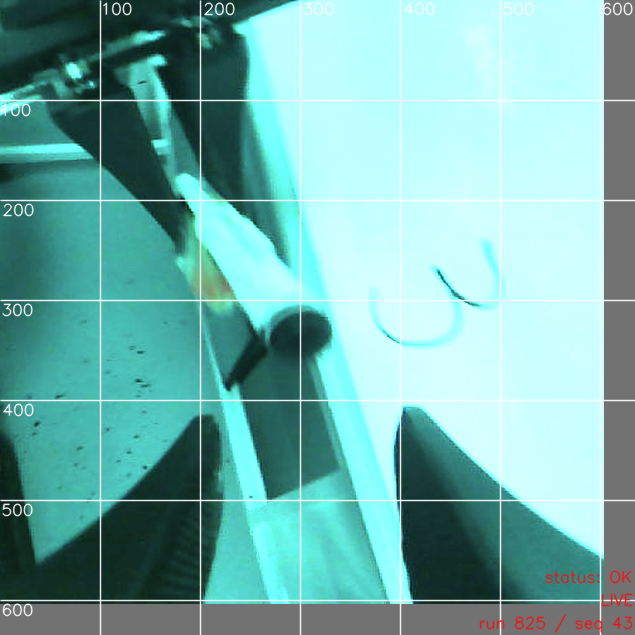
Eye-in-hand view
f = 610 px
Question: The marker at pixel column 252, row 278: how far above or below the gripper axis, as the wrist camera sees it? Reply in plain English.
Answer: Just 2.2 cm up.

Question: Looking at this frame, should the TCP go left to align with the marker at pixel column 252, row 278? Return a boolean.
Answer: True

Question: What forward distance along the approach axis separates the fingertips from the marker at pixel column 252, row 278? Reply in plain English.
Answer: Close to 4.0 cm.

